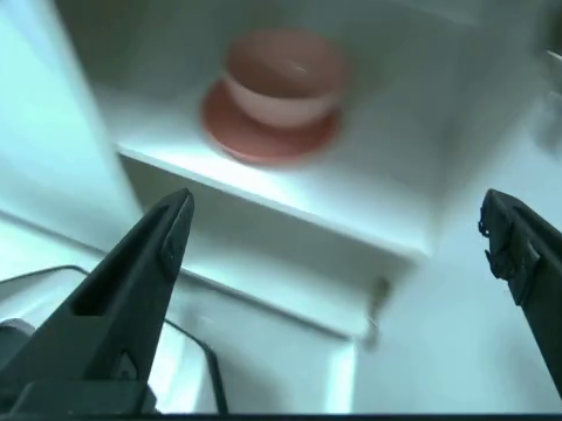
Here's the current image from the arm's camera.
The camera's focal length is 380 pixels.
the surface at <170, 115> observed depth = 486mm
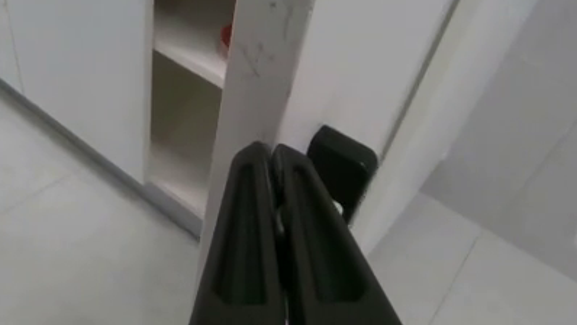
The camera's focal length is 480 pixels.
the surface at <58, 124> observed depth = 1077mm
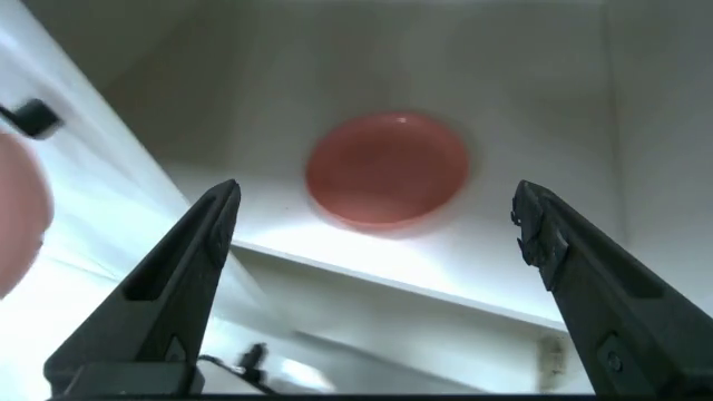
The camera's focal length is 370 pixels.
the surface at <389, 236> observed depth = 349mm
